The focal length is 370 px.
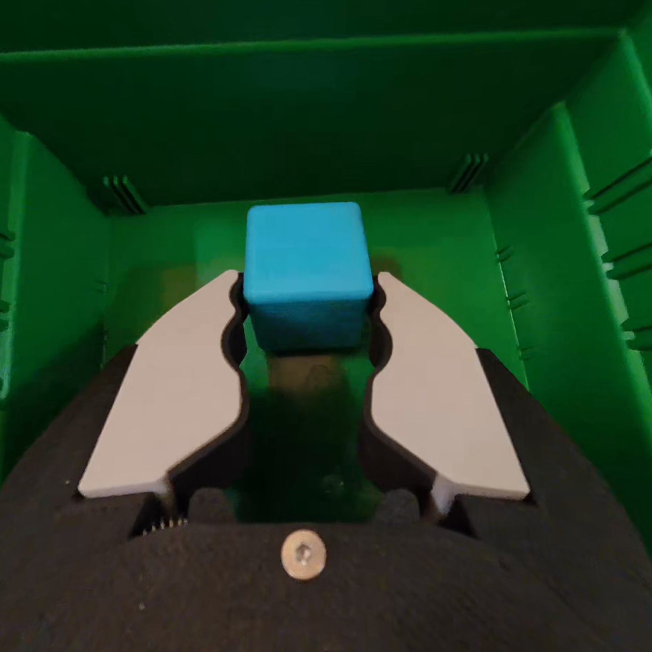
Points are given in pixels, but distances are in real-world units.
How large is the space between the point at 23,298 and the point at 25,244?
0.018 m

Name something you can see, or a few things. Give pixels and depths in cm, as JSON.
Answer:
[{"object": "green bin", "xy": [298, 111], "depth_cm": 12.5}, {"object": "blue cube", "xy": [307, 268], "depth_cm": 11.7}]

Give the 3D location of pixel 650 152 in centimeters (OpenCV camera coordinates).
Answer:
(9.3, -5.1, 10.8)

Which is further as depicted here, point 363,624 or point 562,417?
point 562,417

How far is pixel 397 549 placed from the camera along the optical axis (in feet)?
0.175

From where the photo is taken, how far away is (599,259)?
12.9cm

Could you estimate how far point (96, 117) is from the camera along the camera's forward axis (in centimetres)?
11.8

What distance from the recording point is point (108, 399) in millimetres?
76

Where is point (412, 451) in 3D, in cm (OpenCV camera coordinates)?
(1.5, 2.2, 7.0)

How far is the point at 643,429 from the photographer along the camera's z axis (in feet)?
0.396

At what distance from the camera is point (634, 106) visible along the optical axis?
11.2cm

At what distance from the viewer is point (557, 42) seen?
112mm

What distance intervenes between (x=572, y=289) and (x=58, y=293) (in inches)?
7.42

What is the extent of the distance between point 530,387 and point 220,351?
13.9cm

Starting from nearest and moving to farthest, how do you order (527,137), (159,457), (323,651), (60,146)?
(323,651), (159,457), (60,146), (527,137)

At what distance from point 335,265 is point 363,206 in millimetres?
73

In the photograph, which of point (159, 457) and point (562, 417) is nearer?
point (159, 457)

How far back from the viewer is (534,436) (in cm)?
7.3
